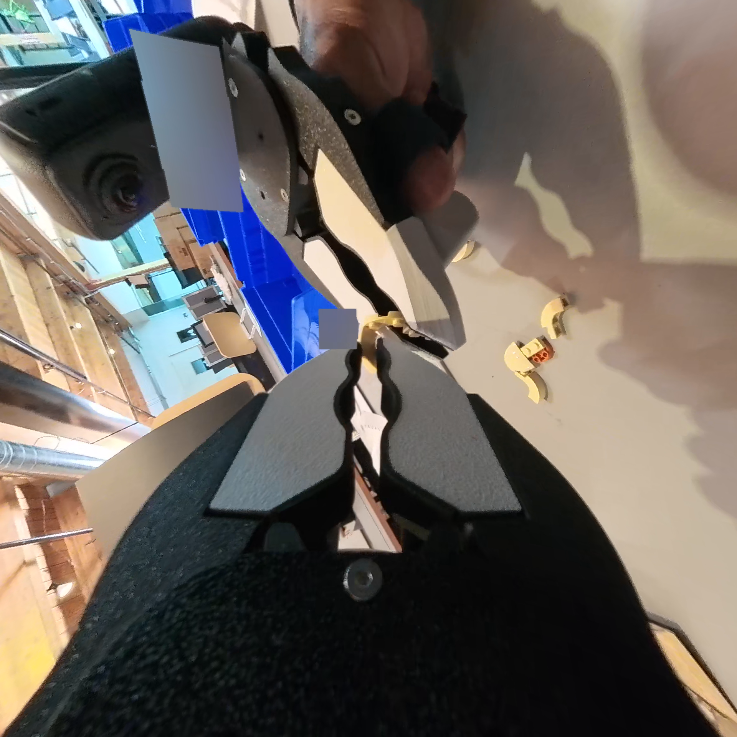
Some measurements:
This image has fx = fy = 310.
**How far back from the lens is the orange brick located at (542, 354)?
1) 20cm
2) 11cm
3) 6cm
4) 37cm**
1

**Pixel (701, 561) nearer to the lens than pixel (101, 160)?
1) Yes
2) No**
2

**I need to know: is pixel (685, 86) over 7cm from the camera?
1) Yes
2) No**
1

**Depth to pixel (280, 238), please.
1) 18cm
2) 11cm**
1

**how far the orange brick located at (542, 354) from pixel (101, 160)
1) 49cm
2) 24cm**
2

**For this image, determine the depth of pixel (731, 573).
1) 17cm
2) 10cm**
1

